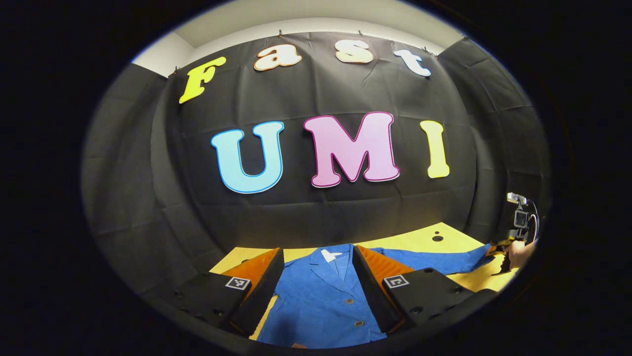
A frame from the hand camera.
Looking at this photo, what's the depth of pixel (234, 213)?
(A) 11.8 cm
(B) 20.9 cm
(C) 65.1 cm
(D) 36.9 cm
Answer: C
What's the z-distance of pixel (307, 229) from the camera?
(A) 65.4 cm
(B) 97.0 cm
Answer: A
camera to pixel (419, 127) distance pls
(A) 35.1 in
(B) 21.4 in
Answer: B
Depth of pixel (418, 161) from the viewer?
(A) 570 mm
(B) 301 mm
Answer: A
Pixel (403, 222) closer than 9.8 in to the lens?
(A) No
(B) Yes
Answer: A
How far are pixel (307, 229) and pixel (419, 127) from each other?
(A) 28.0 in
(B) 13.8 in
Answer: A
